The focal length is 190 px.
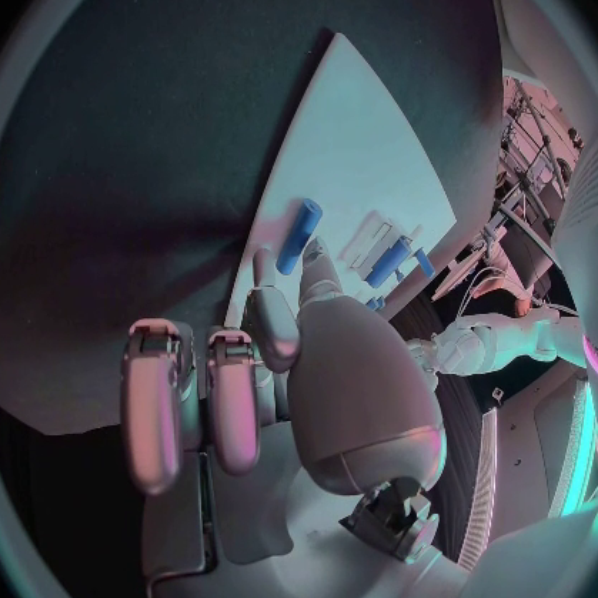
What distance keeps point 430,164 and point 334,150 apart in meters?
0.124

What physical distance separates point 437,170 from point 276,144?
184 mm

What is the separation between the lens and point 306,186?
0.115 metres

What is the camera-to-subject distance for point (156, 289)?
11.7 cm

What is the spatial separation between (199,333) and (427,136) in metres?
0.262

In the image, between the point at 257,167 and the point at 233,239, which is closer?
the point at 257,167

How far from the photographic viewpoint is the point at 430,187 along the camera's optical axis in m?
0.176

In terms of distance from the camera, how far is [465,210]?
288 millimetres

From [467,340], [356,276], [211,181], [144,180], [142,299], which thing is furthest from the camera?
[467,340]

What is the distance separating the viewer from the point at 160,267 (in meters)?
0.108

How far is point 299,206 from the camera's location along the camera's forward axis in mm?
124

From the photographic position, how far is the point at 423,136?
0.393 ft

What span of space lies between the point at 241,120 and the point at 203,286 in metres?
0.100

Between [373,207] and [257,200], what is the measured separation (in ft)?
0.351

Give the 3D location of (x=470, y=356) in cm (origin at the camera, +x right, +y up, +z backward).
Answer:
(36.2, -9.4, -30.1)

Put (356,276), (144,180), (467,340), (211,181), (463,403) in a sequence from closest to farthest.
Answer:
(144,180) → (211,181) → (356,276) → (467,340) → (463,403)

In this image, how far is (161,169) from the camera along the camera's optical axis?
0.071 m

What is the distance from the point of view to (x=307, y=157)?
0.331 feet

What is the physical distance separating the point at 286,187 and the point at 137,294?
0.392ft

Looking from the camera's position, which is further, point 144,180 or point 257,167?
point 257,167

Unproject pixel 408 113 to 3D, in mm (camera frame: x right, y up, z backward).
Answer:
(78, 108, -101)

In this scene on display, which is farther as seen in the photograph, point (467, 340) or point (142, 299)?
point (467, 340)

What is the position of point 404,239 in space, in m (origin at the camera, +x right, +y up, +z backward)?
(0.116, 0.054, -0.190)
